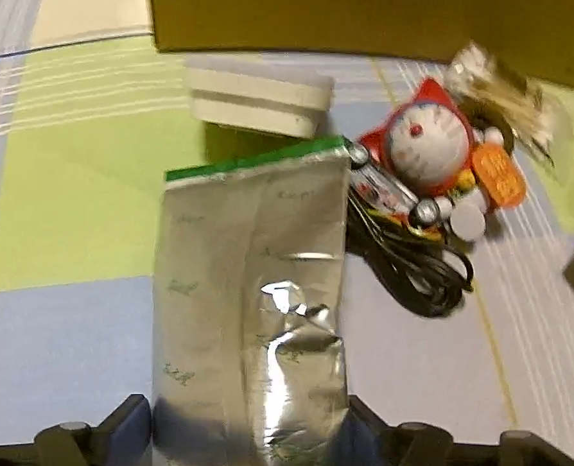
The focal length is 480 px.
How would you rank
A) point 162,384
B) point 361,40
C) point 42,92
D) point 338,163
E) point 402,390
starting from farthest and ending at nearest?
point 361,40, point 42,92, point 402,390, point 338,163, point 162,384

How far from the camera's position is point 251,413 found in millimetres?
124

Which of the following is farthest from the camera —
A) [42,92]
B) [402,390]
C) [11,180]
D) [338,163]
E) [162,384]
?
[42,92]

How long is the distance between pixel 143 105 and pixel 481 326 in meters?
0.199

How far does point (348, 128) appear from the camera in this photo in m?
0.250

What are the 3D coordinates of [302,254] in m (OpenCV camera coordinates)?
(0.005, 0.006, 0.140)

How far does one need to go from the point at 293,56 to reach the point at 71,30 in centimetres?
14.3

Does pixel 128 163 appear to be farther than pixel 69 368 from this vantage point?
Yes

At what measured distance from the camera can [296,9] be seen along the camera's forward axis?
0.247 meters

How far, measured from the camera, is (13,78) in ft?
0.800

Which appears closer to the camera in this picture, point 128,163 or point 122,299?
point 122,299

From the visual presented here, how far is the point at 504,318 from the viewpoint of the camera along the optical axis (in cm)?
20.4

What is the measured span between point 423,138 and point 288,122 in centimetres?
5.9

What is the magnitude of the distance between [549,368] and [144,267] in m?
0.190

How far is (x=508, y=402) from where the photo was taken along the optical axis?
0.184 metres

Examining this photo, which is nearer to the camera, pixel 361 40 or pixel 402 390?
pixel 402 390

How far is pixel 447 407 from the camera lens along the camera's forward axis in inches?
7.09

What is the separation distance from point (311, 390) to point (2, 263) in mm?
149

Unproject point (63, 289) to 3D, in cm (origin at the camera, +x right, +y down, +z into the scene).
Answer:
(-9.3, 2.2, 18.3)

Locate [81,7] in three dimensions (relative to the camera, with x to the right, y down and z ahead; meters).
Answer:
(-0.136, -0.160, 0.283)

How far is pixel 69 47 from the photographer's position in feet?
0.854

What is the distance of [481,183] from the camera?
20.3 cm

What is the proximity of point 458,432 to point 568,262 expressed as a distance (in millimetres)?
118
